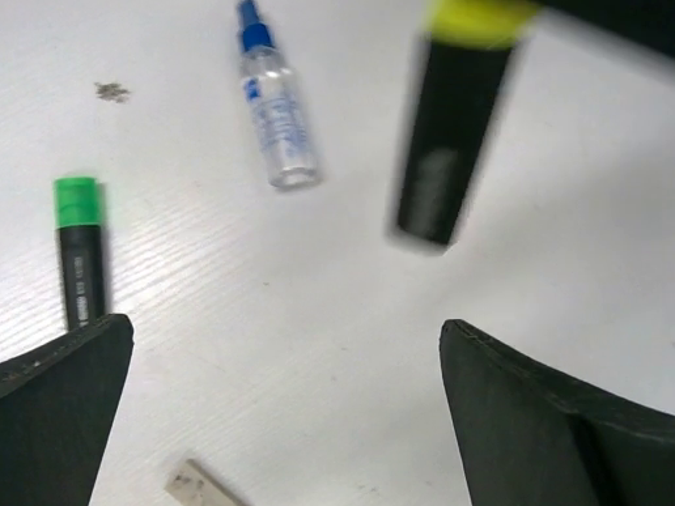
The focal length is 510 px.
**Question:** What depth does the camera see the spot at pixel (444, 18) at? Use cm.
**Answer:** About 13.6 centimetres.

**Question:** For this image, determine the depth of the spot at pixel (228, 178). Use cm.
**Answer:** About 34.1 centimetres.

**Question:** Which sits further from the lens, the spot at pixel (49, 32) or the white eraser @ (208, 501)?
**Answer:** The spot at pixel (49, 32).

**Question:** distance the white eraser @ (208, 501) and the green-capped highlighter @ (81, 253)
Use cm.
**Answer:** About 17.0 centimetres.

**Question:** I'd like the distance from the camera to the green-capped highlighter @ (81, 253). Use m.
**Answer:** About 0.306 metres.

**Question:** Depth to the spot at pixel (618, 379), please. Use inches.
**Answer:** About 13.8 inches.

